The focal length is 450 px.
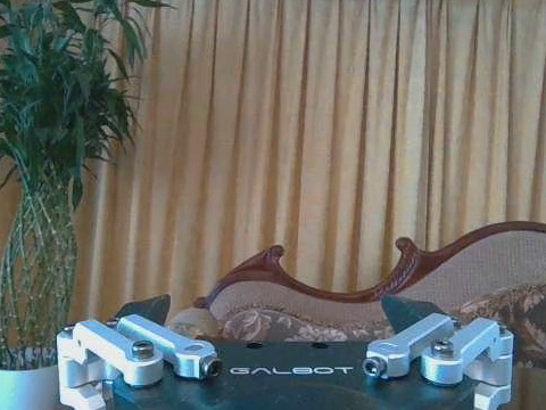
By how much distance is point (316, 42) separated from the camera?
255.3 cm

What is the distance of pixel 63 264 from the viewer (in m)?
1.974

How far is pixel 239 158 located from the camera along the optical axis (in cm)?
256.3

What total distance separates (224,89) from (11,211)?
4.650 ft

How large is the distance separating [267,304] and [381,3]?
180.3 cm

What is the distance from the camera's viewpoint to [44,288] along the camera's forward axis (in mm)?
1997

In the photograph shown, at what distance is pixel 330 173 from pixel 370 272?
589 mm

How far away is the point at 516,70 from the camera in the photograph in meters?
2.547

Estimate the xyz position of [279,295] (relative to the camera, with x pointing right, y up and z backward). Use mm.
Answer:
(26, -388, -1940)

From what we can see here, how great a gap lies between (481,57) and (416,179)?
804 millimetres

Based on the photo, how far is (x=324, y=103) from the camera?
2537mm

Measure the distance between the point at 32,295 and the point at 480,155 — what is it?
2417mm

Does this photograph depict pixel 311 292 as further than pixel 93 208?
No

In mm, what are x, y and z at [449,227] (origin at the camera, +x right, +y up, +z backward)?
(985, -123, -2542)

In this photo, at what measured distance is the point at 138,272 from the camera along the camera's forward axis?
2.538 m

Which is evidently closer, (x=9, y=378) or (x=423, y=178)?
(x=9, y=378)

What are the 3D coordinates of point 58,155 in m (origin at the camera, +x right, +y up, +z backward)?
(-0.916, 0.212, -1.873)

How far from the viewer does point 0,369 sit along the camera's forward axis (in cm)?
182.8

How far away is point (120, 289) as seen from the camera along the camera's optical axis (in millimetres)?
2549

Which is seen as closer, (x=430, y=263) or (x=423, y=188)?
(x=430, y=263)

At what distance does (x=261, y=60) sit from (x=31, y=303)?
173.8 centimetres
